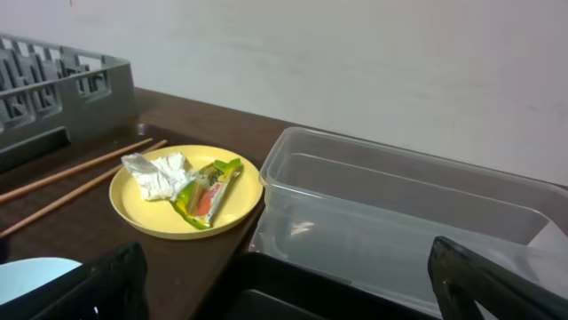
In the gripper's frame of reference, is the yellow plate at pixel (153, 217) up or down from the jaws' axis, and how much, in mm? Down 127 mm
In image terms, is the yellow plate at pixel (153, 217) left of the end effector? Yes
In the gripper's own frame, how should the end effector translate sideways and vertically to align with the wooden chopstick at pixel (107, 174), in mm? Left 236 mm; down 109 mm
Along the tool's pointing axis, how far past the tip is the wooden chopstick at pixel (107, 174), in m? Around 0.269 m
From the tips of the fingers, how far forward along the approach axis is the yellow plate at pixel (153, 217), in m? Around 0.200 m
